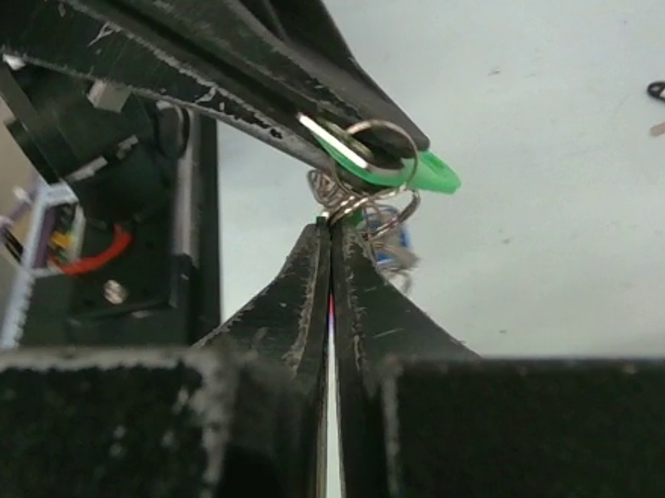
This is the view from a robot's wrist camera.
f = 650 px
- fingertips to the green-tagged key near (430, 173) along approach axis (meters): 0.01
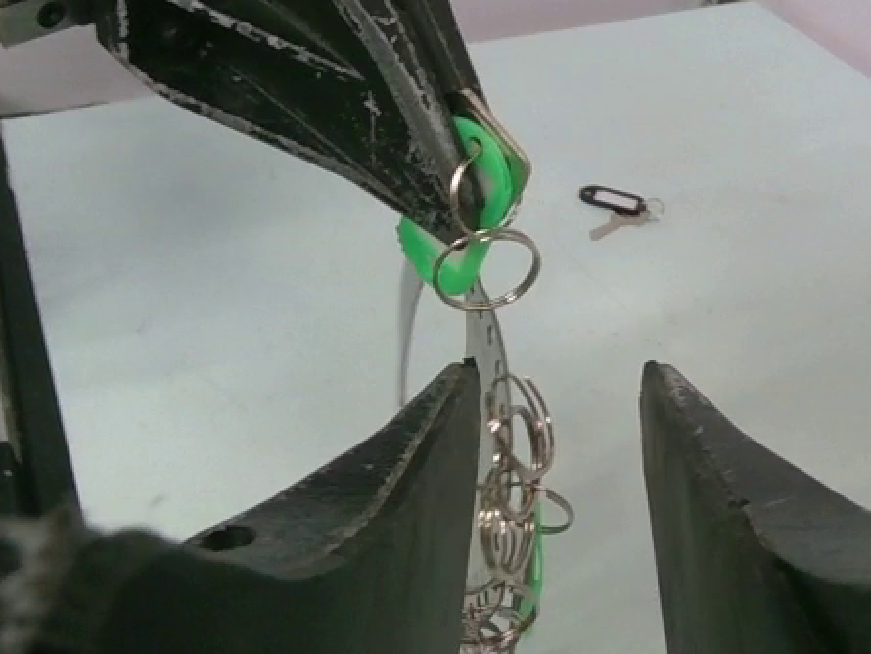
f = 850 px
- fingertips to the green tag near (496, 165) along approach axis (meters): 0.04
